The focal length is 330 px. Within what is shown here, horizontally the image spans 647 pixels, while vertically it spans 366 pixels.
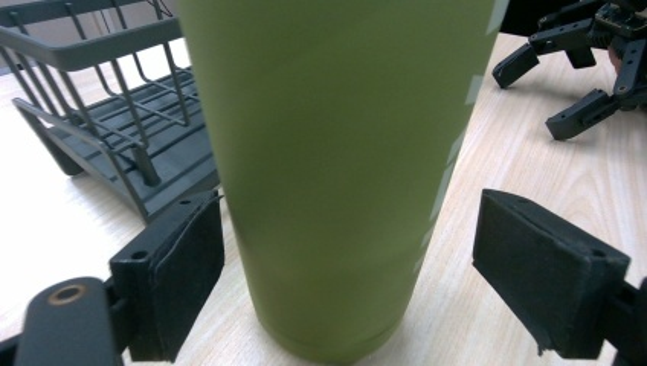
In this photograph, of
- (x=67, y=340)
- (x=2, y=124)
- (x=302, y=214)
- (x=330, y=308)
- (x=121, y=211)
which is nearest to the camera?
(x=67, y=340)

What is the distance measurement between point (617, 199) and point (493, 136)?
90mm

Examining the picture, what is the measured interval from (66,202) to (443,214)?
0.23m

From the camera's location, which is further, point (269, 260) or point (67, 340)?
point (269, 260)

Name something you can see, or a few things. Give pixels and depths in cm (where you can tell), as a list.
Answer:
- bottle [336,170]: 6.8 cm
- rack [98,115]

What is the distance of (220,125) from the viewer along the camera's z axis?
75 mm

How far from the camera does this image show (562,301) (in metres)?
0.07

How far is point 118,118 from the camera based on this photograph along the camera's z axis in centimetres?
20.5

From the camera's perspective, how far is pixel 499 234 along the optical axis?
86mm

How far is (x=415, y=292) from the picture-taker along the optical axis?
0.530 feet

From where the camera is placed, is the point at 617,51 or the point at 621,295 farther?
the point at 617,51

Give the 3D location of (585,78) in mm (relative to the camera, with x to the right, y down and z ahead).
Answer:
(283, -114, 355)

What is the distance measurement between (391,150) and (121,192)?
172 mm

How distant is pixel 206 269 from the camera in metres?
0.09

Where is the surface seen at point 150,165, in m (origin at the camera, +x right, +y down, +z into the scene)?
(-0.098, -0.010, 0.187)

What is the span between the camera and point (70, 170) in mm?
224

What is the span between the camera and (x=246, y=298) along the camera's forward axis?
15.9 cm
